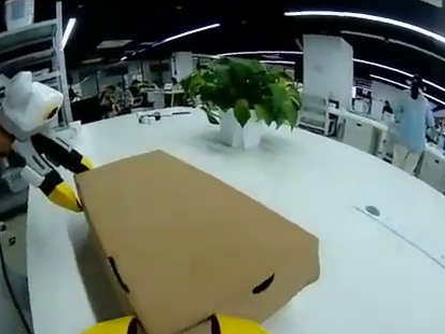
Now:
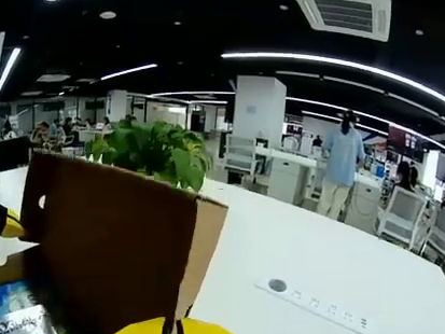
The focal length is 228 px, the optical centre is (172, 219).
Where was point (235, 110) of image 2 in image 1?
[304, 70]
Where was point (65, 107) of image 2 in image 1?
[128, 71]
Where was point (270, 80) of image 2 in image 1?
[337, 39]
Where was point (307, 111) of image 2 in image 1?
[375, 75]
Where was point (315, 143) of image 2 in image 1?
[384, 109]
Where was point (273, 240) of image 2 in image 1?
[361, 178]
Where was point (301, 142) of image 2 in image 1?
[371, 106]
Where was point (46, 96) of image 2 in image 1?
[108, 62]
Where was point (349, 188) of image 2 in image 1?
[419, 155]
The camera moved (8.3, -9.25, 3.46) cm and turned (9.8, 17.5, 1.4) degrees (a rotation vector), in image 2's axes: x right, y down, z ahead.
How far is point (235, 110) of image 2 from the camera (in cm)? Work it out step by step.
Same point in image 1: (304, 70)
Lens distortion: too large to triangulate
Estimated depth ≈ 509.9 cm
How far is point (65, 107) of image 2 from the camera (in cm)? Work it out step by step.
Same point in image 1: (128, 71)
Lens distortion: too large to triangulate
Estimated depth ≈ 552.9 cm
